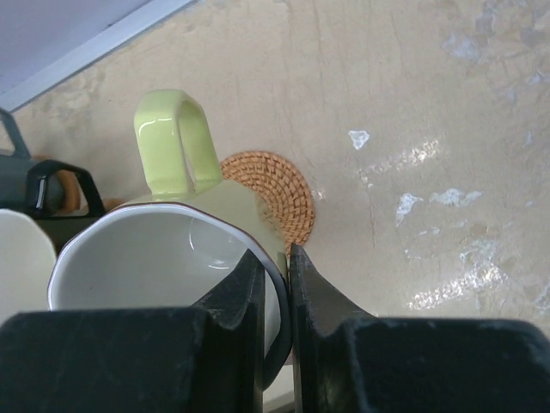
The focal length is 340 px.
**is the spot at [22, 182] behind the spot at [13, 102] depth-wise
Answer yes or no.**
No

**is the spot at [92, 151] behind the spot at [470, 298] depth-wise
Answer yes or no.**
Yes

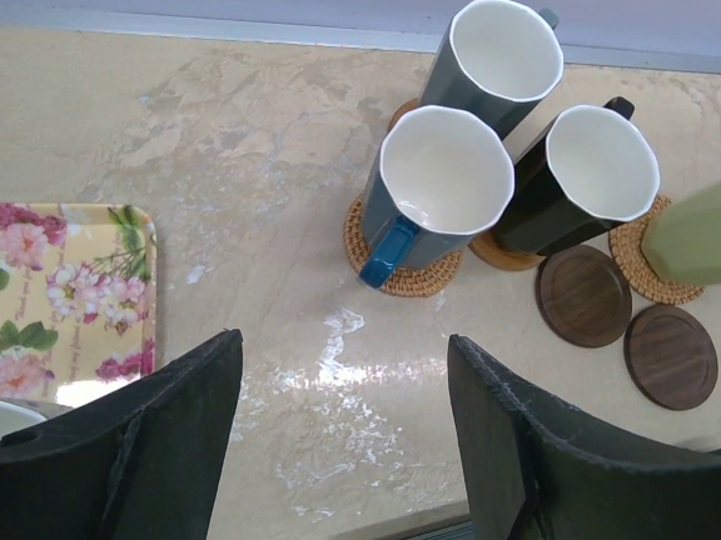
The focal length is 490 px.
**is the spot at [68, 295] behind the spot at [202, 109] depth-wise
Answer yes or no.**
No

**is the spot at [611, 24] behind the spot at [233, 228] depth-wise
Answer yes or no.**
Yes

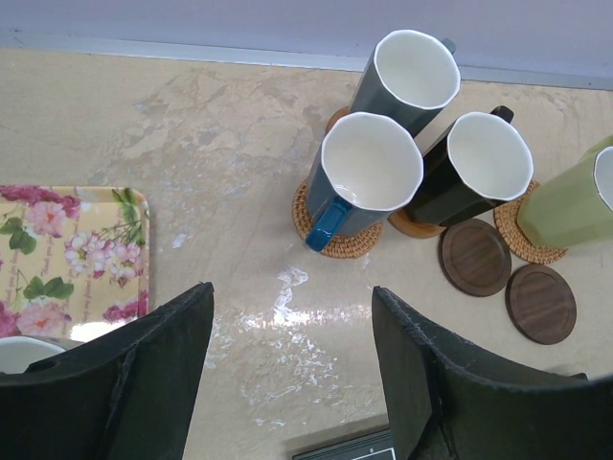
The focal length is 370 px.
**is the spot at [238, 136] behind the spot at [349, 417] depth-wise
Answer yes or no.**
Yes

